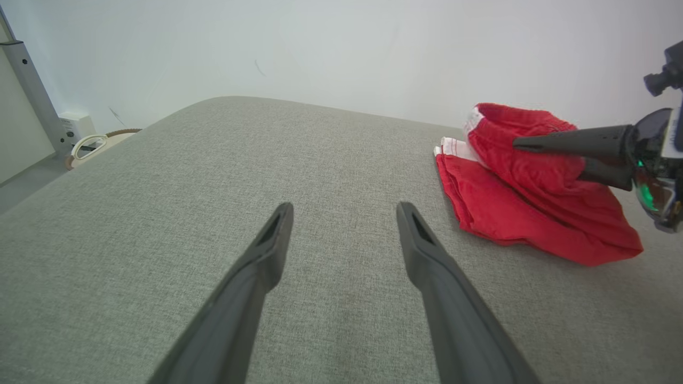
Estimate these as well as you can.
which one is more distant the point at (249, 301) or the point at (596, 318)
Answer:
the point at (596, 318)
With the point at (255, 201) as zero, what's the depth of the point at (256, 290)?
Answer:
roughly -0.160 metres
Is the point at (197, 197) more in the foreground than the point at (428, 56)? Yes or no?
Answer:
yes
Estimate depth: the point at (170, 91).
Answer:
roughly 0.648 metres
